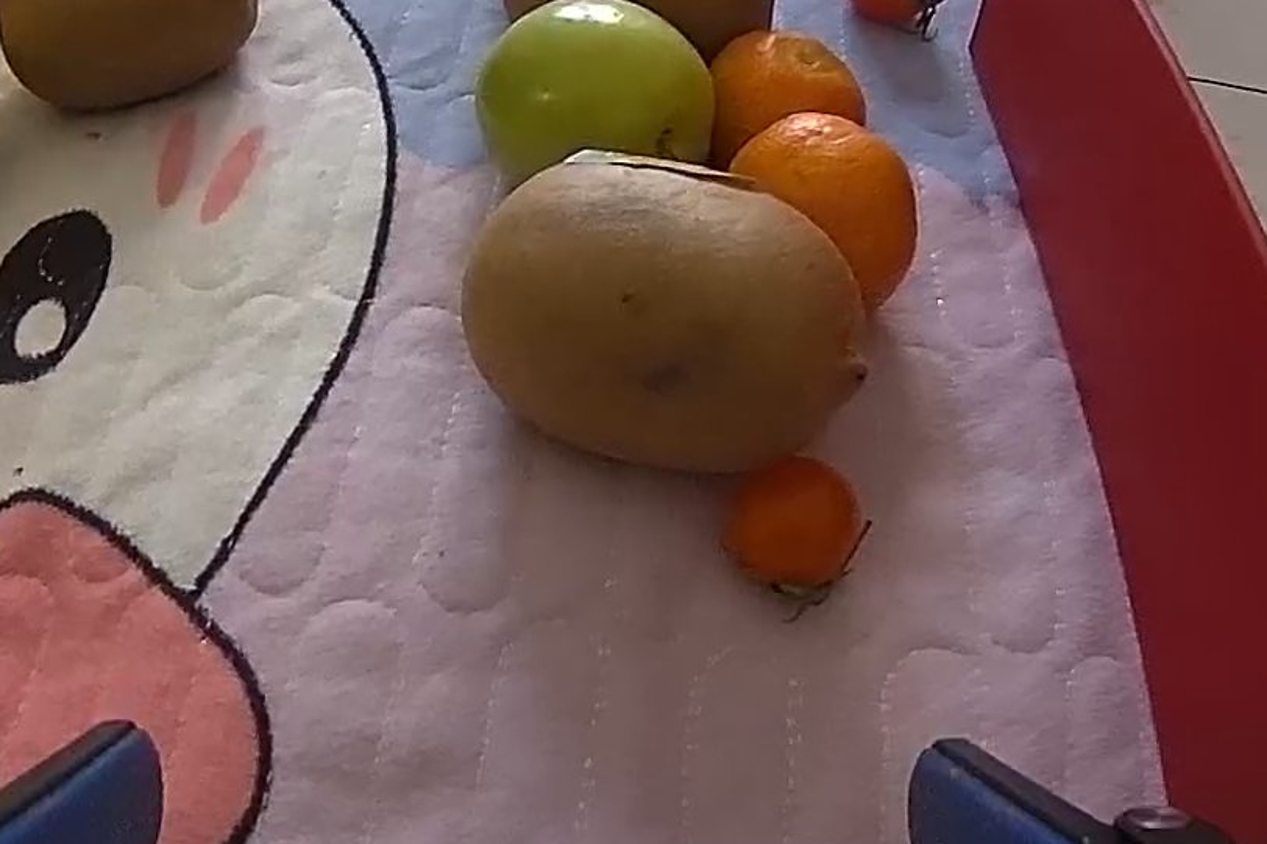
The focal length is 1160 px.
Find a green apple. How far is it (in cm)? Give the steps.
Pixel: (576, 74)
Endpoints: (477, 97), (709, 71)
Apparent size = √((709 - 477)² + (97 - 71)²) = 233 px
True size ≈ 4.7 cm
Distance = focal length × true size / apparent size = 1160 × 4.7 / 233 = 23.4 cm
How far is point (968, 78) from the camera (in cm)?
27.1
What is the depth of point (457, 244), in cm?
23.5
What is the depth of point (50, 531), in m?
0.196
